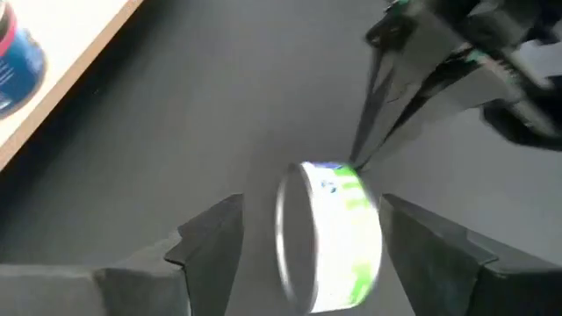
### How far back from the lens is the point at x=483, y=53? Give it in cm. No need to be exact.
13 cm

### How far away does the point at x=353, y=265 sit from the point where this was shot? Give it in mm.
131 mm

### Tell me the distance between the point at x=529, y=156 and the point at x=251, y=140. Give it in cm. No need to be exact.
28 cm

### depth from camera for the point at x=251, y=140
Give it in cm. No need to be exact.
23 cm

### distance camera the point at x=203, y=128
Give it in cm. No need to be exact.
22 cm

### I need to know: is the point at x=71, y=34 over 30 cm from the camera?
no

